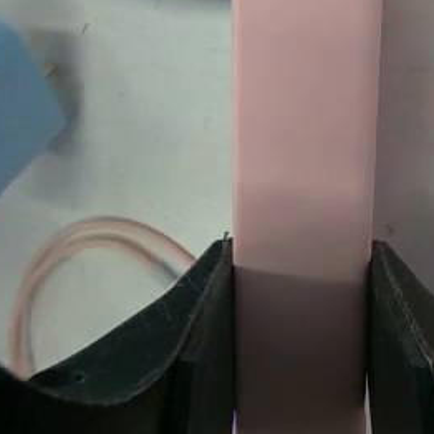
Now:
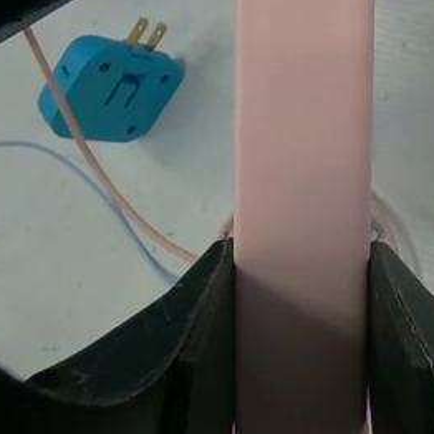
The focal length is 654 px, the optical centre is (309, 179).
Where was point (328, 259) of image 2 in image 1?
moved
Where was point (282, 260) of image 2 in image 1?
moved
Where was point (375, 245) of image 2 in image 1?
on the gripper
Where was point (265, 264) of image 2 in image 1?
moved
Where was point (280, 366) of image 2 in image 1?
moved
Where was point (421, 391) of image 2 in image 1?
on the gripper
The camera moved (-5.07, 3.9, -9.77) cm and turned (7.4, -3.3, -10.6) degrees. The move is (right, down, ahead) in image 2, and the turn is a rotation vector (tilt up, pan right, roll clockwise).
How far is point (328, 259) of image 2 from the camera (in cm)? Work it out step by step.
In image 1: it moved, so can't triangulate
Depth by eye ≈ 12.6 cm
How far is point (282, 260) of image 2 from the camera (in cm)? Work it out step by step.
In image 1: it moved, so can't triangulate
Depth by eye ≈ 12.5 cm
